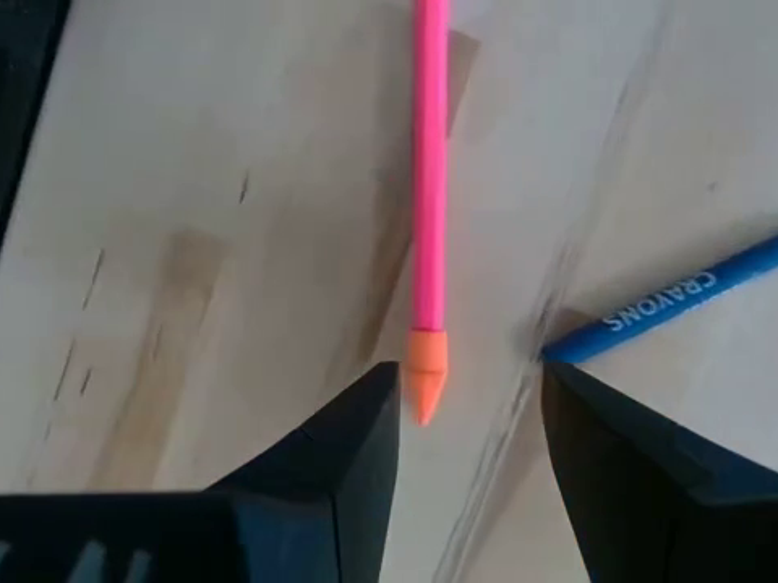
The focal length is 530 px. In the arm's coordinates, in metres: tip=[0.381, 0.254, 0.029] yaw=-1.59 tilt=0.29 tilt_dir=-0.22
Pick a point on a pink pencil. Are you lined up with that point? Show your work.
Pink pencil: at (427, 342)
Spot straight below the gripper: (459, 352)
Gap right in the picture ≈ -0.009 m
Gap up in the picture ≈ 0.003 m
Picture right, in the arm's axes = (cos(yaw), sin(yaw)) = (cos(-1.59), sin(-1.59)) = (-0.019, -1.000)
Picture up, in the arm's axes = (-sin(yaw), cos(yaw)) = (1.000, -0.019)
Move = gap right * picture right + gap up * picture up = -0.009 * (-0.019, -1.000) + 0.003 * (1.000, -0.019) = (0.003, 0.009) m
New position = tip + move = (0.381, 0.254) + (0.003, 0.009) = (0.384, 0.263) m
Distance to move = sqrt(0.003^2 + 0.009^2) = 0.009 m
Lined up (within 0.02 m)? 0.009 < 0.02, so yes
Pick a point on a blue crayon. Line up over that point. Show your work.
Blue crayon: at (665, 305)
Spot straight below the gripper: (459, 352)
Gap right in the picture ≈ 0.057 m
Gap up in the picture ≈ 0.013 m
Picture right, in the arm's axes = (cos(yaw), sin(yaw)) = (cos(-1.59), sin(-1.59)) = (-0.019, -1.000)
Picture up, in the arm's axes = (-sin(yaw), cos(yaw)) = (1.000, -0.019)
Move = gap right * picture right + gap up * picture up = 0.057 * (-0.019, -1.000) + 0.013 * (1.000, -0.019) = (0.012, -0.057) m
New position = tip + move = (0.381, 0.254) + (0.012, -0.057) = (0.393, 0.197) m
Distance to move = sqrt(0.012^2 + (-0.057)^2) = 0.058 m
Lined up before moving (within 0.02 m)? 0.058 >= 0.02, so no
